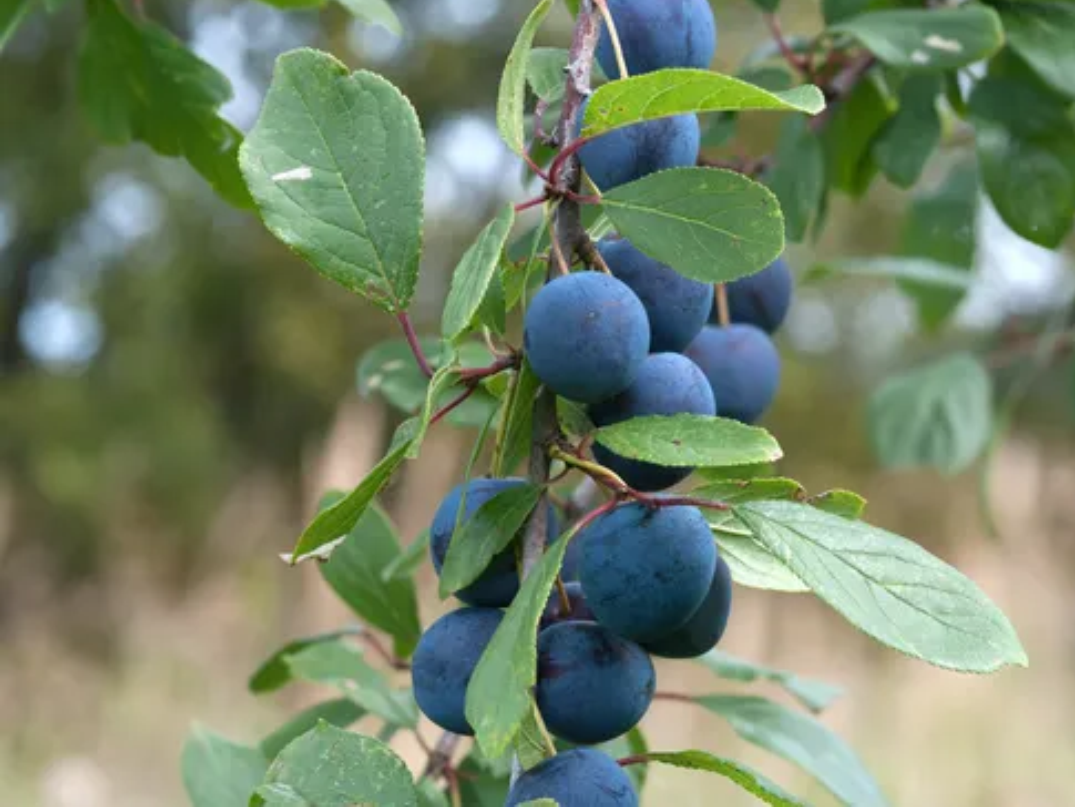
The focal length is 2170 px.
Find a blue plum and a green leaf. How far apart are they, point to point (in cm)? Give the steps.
Blue plum: at (648, 568), depth ≈ 31.8 cm
Green leaf: at (887, 586), depth ≈ 30.2 cm
Gap in the image plane ≈ 3.3 cm
Depth gap = 31.8 − 30.2 = 1.6 cm
Straight-line distance = √(gap in the image plane² + depth gap²) = √(3.3² + 1.6²) = 3.7 cm
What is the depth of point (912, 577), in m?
0.304
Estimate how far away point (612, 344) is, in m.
0.311
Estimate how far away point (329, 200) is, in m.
0.328
